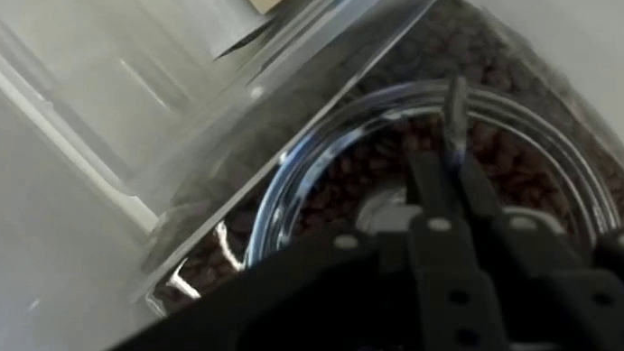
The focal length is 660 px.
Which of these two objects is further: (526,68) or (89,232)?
(89,232)

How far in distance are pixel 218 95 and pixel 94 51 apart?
7.7 centimetres

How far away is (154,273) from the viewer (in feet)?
0.807

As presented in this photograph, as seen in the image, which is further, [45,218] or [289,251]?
[45,218]

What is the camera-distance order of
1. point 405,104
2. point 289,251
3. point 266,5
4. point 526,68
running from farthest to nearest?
1. point 266,5
2. point 526,68
3. point 405,104
4. point 289,251

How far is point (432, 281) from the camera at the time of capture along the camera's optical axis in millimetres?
103

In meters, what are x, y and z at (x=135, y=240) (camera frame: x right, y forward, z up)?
(-0.100, 0.380, -0.036)

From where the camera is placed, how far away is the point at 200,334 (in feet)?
0.320

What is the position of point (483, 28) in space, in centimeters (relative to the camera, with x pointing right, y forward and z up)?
(6.5, 24.8, 5.6)

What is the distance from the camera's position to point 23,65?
0.361 meters

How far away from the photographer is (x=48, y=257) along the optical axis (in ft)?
1.146

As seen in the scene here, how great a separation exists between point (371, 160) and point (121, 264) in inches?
7.99

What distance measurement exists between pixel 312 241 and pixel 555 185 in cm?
13.5

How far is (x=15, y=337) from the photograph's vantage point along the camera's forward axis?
0.327 meters

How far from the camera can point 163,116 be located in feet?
1.246

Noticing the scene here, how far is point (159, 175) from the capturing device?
1.179 ft

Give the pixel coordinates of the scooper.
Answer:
(454,115)

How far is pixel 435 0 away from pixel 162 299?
0.150 metres
